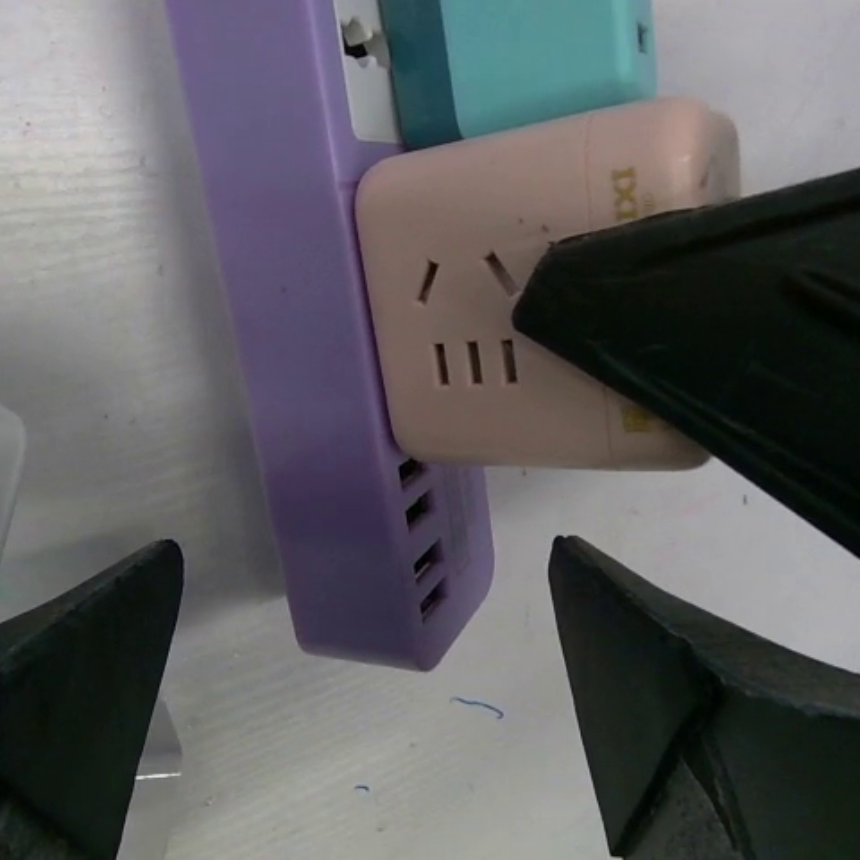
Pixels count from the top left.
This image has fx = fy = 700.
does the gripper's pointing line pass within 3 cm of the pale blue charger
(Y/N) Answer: N.
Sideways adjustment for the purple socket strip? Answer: It's 0.4 cm to the right.
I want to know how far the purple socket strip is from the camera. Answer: 13.8 cm.
